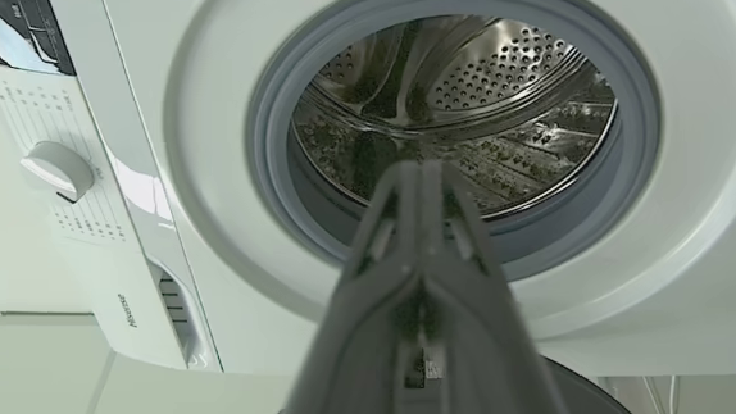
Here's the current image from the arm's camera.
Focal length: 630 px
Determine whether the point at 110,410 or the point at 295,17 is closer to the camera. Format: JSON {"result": "point at 295,17"}
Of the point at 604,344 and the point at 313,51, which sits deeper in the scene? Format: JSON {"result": "point at 604,344"}
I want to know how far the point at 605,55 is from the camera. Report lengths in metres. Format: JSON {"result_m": 0.453}
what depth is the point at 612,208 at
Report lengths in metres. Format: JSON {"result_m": 0.568}
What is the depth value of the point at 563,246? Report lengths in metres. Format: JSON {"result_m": 0.615}
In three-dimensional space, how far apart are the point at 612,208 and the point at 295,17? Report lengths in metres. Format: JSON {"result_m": 0.331}
